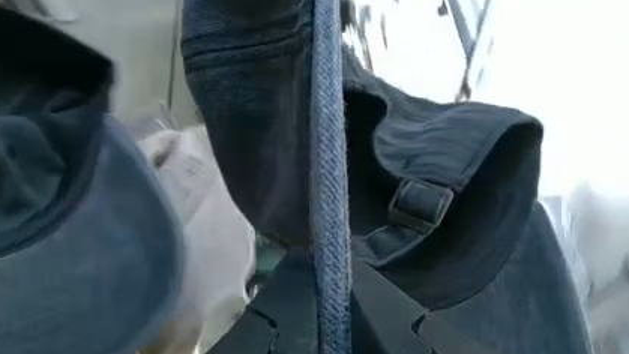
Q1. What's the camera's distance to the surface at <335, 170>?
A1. 0.095 metres

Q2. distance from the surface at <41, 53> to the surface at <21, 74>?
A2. 0.019 metres

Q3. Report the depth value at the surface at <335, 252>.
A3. 0.088 metres

